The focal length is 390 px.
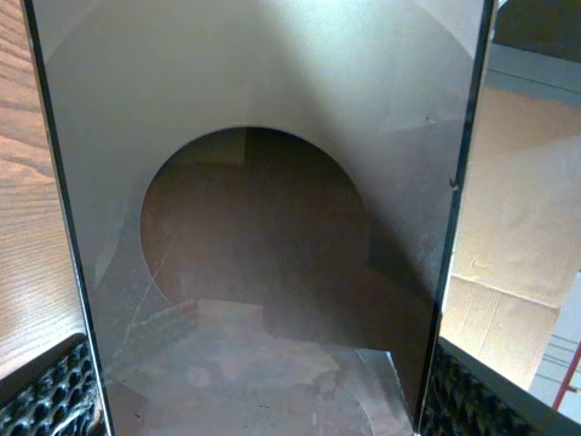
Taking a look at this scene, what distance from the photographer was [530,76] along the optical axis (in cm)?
83.2

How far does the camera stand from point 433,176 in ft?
0.25

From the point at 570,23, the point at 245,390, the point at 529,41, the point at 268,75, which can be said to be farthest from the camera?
the point at 529,41

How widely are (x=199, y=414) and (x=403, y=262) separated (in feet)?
0.20

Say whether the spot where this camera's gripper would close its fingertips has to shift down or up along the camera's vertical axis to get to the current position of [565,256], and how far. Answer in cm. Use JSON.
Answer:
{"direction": "down", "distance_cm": 4.5}

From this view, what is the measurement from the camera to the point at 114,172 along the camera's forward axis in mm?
75

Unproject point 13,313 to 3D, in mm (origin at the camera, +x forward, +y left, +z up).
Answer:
(308, 230, -79)

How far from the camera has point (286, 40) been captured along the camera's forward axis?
69mm

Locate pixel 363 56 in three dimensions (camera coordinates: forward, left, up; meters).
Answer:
(0.070, -0.013, 0.028)

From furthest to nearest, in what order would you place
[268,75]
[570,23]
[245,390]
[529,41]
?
[529,41] > [570,23] > [245,390] > [268,75]

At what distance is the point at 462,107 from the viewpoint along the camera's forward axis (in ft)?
0.24

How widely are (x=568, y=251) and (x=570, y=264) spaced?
2.8 centimetres

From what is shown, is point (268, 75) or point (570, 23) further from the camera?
point (570, 23)

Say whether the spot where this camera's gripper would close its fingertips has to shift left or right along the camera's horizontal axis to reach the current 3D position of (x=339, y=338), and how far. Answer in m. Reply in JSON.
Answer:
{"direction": "right", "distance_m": 0.019}

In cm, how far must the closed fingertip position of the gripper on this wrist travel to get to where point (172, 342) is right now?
2.1

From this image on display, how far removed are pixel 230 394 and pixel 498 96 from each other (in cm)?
91.7

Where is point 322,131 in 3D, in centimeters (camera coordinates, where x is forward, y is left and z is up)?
(7.4, -0.6, 1.6)

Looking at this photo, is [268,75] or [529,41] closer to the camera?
[268,75]

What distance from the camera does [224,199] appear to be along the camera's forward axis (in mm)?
78

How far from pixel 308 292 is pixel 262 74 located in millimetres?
45

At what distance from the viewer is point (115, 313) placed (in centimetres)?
8.5

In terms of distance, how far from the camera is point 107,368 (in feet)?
0.29

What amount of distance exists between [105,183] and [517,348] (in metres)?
0.99

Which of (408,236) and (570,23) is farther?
(570,23)

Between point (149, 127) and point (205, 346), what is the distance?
1.95 inches

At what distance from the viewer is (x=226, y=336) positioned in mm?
87

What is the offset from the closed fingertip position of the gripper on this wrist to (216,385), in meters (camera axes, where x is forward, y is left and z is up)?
(-0.003, 0.009, -0.006)
